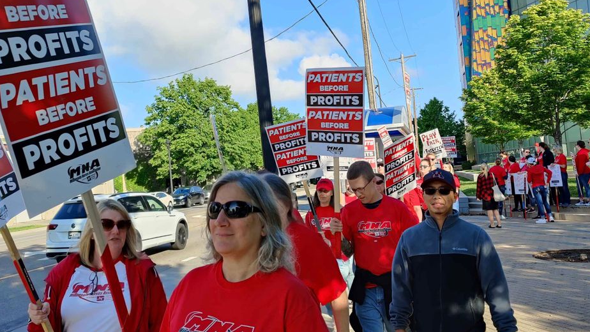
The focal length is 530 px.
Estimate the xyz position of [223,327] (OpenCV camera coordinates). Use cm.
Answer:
(-26, 57, 185)

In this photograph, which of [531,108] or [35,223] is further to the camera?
[35,223]

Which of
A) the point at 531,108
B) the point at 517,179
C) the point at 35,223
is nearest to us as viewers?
the point at 517,179

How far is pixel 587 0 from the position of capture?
46.5 metres

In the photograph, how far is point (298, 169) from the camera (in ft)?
25.3

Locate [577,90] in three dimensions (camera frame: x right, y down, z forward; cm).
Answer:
(1285, -343, 2508)

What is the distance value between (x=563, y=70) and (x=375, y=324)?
25.1 metres

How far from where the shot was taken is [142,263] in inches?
116

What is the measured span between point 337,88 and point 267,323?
466cm

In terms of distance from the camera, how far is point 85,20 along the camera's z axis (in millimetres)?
2076

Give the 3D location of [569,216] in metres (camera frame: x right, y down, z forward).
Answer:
(8.32, 1.56, 16.58)

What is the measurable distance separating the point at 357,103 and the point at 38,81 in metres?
4.55

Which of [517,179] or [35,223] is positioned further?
[35,223]

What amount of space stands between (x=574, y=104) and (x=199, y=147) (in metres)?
33.9

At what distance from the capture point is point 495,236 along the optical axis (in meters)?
13.7

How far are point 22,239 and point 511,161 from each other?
1862 centimetres

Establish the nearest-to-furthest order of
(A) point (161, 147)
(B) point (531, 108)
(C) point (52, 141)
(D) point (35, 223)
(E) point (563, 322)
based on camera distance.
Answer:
(C) point (52, 141), (E) point (563, 322), (B) point (531, 108), (D) point (35, 223), (A) point (161, 147)

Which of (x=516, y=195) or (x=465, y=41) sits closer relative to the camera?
(x=516, y=195)

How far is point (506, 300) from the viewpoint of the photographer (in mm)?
3065

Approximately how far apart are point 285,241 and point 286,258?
0.08m

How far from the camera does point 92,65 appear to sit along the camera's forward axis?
2.07 m

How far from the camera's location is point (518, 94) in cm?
2708

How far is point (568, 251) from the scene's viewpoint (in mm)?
10757
